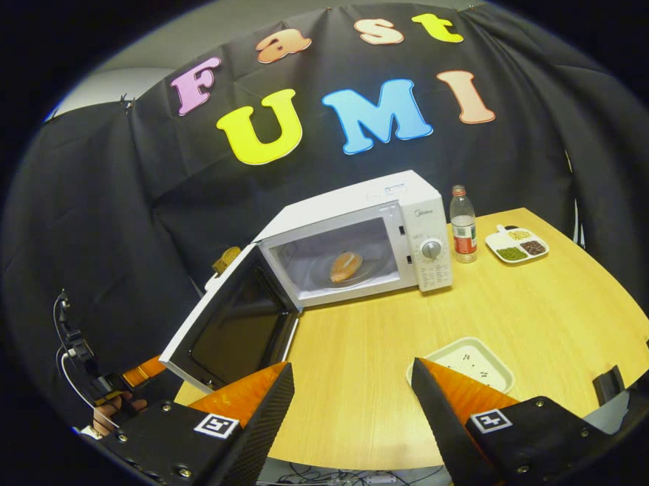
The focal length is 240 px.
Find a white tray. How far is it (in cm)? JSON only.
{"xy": [463, 360], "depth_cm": 34.9}
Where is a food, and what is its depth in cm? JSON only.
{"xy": [344, 266], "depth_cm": 63.3}
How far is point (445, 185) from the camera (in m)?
0.746
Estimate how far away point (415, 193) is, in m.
0.446
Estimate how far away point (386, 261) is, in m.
0.623
